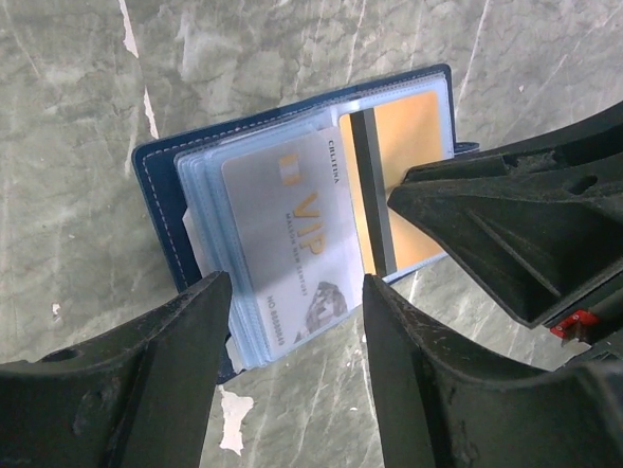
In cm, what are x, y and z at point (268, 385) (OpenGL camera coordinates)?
(-2.1, -7.5, -20.4)

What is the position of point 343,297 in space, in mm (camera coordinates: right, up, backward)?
(15, -29, -192)

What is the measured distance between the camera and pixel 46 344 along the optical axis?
0.482 feet

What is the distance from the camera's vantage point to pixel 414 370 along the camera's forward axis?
0.078 metres

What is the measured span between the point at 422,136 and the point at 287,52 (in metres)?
0.076

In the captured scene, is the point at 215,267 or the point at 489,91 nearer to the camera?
the point at 215,267

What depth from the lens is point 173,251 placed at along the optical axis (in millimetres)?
155

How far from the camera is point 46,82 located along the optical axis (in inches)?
5.02

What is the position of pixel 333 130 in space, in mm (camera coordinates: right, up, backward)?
(9, 43, -173)

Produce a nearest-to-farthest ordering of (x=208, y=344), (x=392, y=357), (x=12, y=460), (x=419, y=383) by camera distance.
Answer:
(x=12, y=460) → (x=419, y=383) → (x=392, y=357) → (x=208, y=344)

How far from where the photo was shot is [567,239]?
0.492 feet

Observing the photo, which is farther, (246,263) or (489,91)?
(489,91)

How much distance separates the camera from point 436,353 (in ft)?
0.260

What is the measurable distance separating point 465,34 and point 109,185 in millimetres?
185

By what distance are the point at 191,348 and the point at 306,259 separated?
0.076 m

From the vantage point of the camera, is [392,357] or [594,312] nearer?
[392,357]

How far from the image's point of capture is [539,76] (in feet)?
0.823

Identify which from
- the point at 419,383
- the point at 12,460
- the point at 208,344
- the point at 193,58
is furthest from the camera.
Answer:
the point at 193,58

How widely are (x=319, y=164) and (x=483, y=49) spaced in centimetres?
12.5

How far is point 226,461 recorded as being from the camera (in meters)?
0.203

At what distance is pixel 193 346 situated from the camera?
0.107 meters

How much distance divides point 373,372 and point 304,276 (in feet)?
0.195
